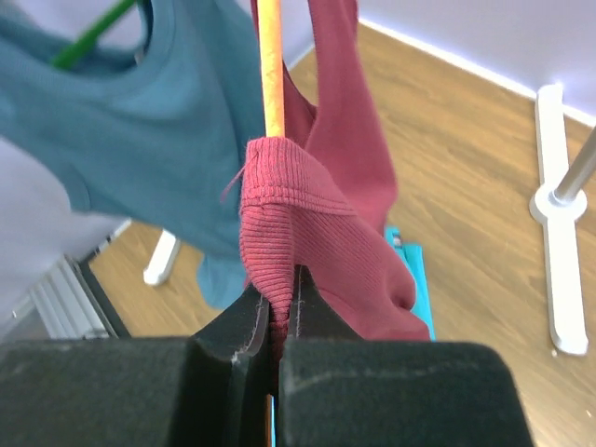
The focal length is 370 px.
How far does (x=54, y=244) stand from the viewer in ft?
2.197

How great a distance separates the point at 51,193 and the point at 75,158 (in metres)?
0.318

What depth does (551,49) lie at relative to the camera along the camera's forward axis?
495 mm

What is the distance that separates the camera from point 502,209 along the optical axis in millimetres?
505

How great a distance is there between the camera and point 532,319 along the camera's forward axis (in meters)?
0.444

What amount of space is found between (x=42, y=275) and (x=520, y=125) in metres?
0.876

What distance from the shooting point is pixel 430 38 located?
63.7 centimetres

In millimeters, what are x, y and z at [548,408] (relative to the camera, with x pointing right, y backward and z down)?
(278, -406, 206)

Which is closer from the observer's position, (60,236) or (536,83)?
(536,83)

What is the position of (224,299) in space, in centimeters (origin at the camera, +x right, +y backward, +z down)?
(-11.6, -56.2, 11.4)

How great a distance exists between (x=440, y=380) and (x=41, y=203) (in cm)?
72.3

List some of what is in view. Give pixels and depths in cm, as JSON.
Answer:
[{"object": "orange bar", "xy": [270, 65], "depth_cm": 10.3}]

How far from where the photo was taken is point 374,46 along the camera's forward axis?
68.7 centimetres

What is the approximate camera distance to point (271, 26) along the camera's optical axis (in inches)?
3.91

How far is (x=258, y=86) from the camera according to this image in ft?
1.528

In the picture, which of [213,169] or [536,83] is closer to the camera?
[213,169]

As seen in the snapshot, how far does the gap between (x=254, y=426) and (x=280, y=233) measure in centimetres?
5.3

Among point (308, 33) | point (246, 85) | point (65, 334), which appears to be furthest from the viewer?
point (308, 33)
